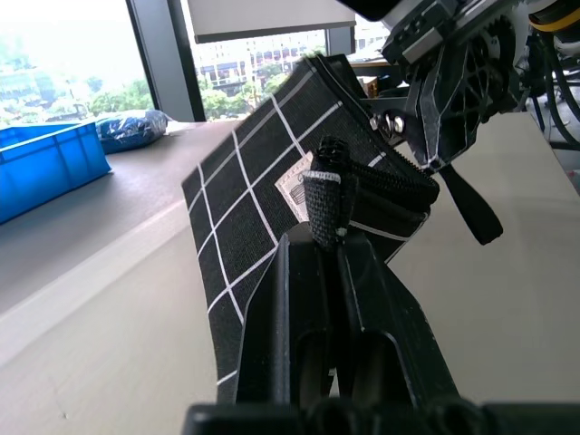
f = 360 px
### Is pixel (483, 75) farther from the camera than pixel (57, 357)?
no

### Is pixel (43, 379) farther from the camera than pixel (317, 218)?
yes

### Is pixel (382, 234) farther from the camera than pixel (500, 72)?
no

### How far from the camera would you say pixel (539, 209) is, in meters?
about 0.281 metres

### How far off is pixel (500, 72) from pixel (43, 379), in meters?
about 0.290 metres

